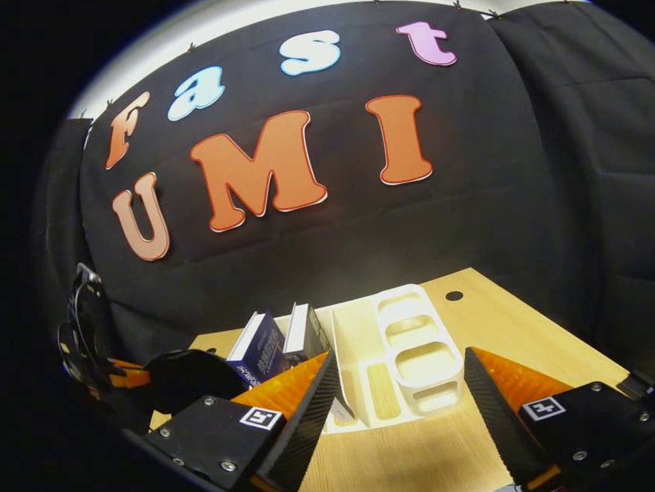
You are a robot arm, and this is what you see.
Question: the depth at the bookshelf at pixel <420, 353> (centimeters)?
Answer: approximately 31.8 cm

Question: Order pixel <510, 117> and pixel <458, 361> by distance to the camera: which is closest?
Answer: pixel <458, 361>

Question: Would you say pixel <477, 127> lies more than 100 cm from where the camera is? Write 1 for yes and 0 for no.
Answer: 0

